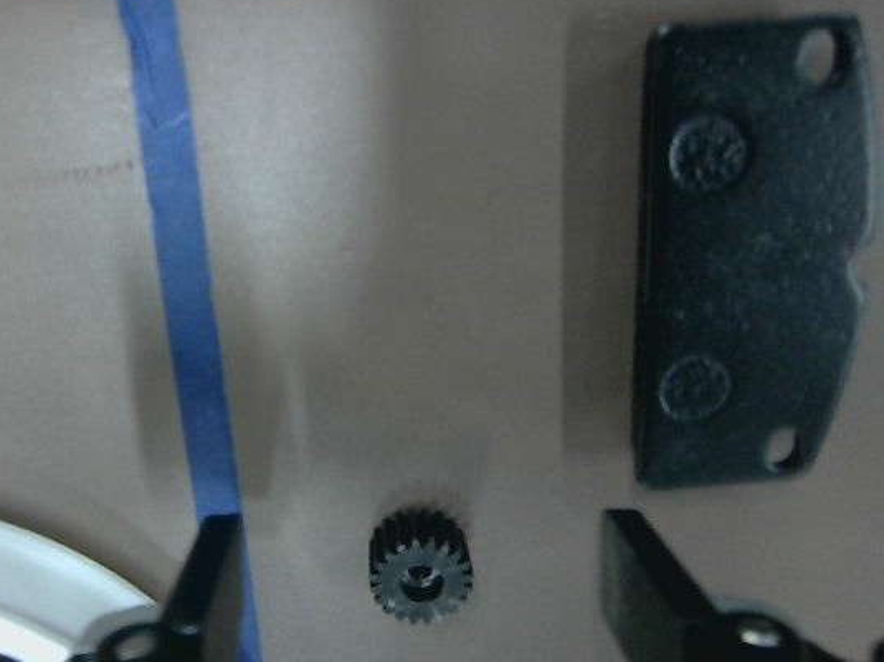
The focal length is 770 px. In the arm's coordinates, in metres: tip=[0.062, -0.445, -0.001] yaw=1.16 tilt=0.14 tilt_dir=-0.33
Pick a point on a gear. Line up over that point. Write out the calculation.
Gear: pixel (422, 578)
Spot straight below the gripper: (419, 543)
Offset right in the image ≈ 0.000 m
Offset up in the image ≈ -0.009 m
Image right, in the arm's axes = (cos(yaw), sin(yaw)) = (cos(1.16), sin(1.16)) = (0.399, 0.917)
Image up, in the arm's axes = (-sin(yaw), cos(yaw)) = (-0.917, 0.399)
Move = offset right · image right + offset up · image up = 0.000 · (0.399, 0.917) + (-0.009) · (-0.917, 0.399) = (0.008, -0.004) m
New position = tip + move = (0.062, -0.445) + (0.008, -0.004) = (0.070, -0.449) m
Distance to move = √(0.008² + (-0.004)²) = 0.009 m
Lined up before moving (within 0.02 m)? 0.009 < 0.02, so yes
